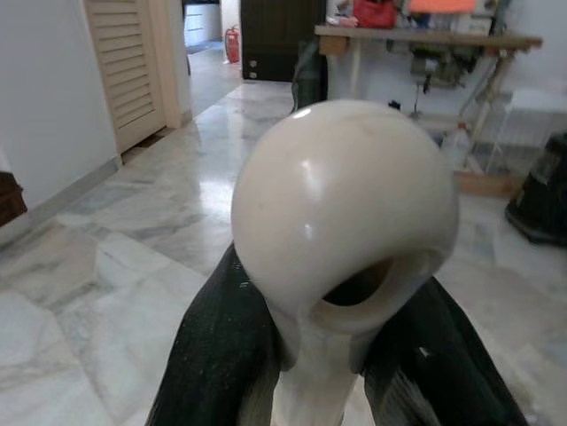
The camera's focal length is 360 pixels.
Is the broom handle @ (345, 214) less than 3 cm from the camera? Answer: nope
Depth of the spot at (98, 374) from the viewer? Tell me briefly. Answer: Roughly 88.4 cm from the viewpoint.
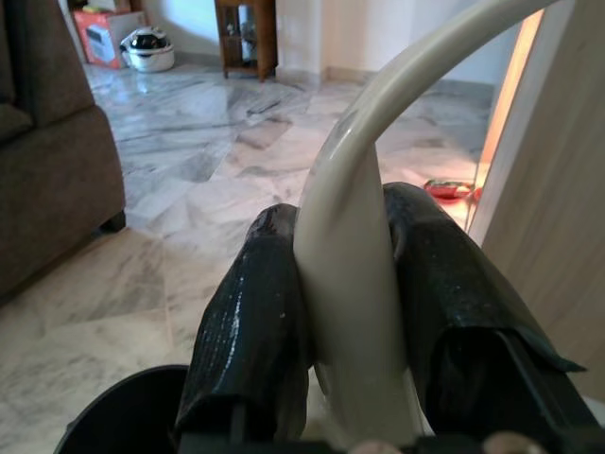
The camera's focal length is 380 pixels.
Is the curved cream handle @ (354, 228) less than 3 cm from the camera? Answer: nope
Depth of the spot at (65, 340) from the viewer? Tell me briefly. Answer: Roughly 97.5 cm from the viewpoint.
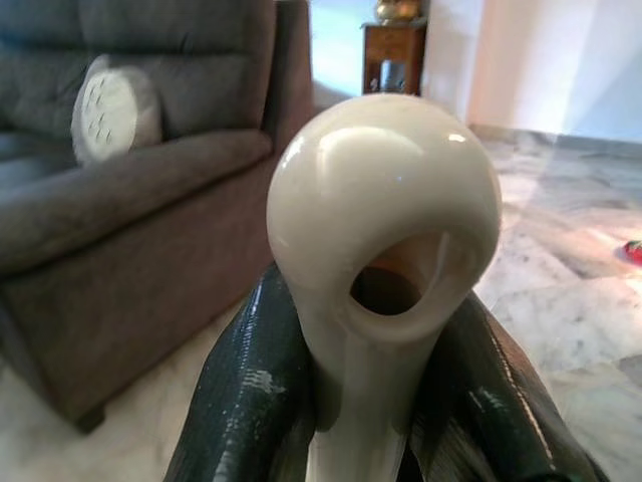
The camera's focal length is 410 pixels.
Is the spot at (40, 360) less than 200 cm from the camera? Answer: yep
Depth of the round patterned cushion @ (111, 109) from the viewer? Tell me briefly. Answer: Roughly 97.8 cm from the viewpoint.
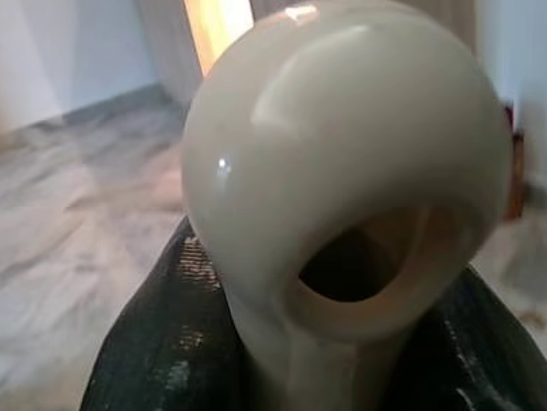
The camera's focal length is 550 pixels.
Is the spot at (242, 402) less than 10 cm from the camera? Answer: yep
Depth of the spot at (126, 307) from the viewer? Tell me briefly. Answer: Roughly 6.9 cm from the viewpoint.
